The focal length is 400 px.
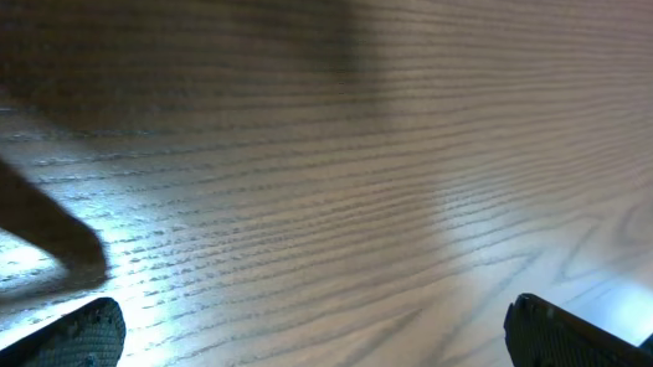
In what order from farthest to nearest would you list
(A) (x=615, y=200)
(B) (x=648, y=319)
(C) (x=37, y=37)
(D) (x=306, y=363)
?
1. (B) (x=648, y=319)
2. (A) (x=615, y=200)
3. (D) (x=306, y=363)
4. (C) (x=37, y=37)

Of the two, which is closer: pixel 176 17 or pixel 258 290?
pixel 176 17

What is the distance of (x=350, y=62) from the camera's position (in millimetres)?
125

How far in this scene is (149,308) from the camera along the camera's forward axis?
0.371ft

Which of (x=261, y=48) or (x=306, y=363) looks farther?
(x=306, y=363)

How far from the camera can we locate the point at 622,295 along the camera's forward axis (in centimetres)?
44.6

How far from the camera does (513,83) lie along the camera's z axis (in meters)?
0.18

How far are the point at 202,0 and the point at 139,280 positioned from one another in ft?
0.24

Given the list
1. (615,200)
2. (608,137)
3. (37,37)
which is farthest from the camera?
(615,200)

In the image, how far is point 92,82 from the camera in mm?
86

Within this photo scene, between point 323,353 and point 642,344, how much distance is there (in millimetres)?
690

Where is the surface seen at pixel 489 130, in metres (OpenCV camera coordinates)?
(0.074, -0.024, 0.184)

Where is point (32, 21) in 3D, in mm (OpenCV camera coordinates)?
(-58, -32, 77)

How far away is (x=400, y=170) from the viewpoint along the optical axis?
15.7 centimetres

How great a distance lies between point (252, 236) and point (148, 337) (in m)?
0.04

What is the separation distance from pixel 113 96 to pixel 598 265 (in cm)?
40.0

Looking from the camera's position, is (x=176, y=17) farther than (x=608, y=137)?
No

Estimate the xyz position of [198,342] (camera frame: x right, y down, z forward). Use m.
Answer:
(-0.041, 0.051, 0.127)

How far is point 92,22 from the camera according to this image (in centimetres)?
8.3

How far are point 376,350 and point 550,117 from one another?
0.488ft

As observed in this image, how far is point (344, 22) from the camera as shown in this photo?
0.392ft

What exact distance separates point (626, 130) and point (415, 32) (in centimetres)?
23.4

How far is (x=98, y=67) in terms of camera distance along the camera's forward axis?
0.282 feet
